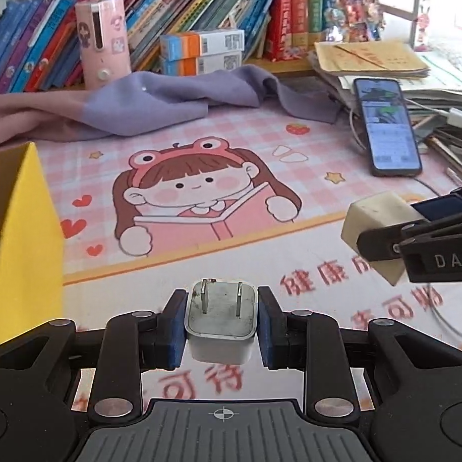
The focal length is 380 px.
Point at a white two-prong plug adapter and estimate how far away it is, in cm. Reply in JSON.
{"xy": [220, 325], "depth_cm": 12.3}
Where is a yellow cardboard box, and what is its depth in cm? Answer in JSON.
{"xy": [27, 242], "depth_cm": 24.1}
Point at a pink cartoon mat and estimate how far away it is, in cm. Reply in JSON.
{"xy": [203, 185], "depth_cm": 44.4}
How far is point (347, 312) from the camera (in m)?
0.297
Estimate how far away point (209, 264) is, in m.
0.345
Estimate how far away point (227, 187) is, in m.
0.440
